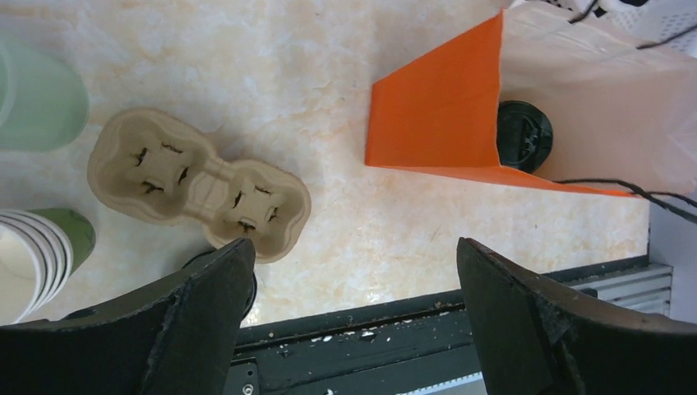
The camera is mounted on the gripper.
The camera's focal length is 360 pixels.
The lateral offset of the orange bag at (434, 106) from the gripper fingertips is 7.0 centimeters to the right.
The along-axis distance from the fingertips to the orange bag works out to 18.2 centimeters.
